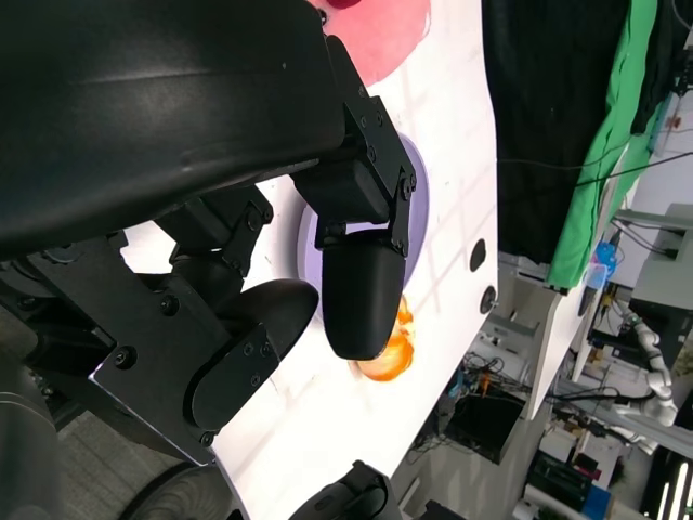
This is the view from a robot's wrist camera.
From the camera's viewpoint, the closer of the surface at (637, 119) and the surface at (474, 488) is the surface at (637, 119).
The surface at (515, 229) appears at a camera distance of 41.0 inches.
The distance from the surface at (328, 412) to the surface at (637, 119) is 43.0 inches.
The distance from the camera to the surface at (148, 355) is 3.2 inches.
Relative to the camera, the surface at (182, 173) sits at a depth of 2.5 inches.
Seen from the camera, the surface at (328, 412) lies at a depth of 18.8 inches.
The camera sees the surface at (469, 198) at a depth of 24.9 inches.
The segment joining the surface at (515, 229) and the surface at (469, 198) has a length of 18.4 inches.
